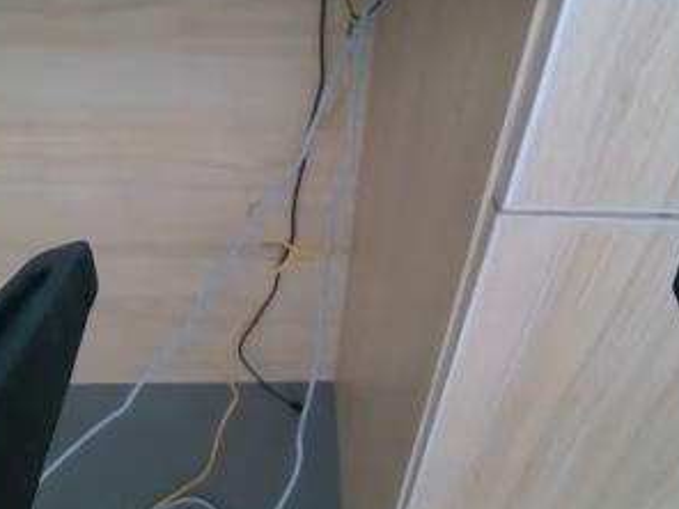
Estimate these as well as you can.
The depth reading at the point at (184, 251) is 1.04 meters.
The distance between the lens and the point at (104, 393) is 1.18 meters.
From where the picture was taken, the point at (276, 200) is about 0.98 meters away.
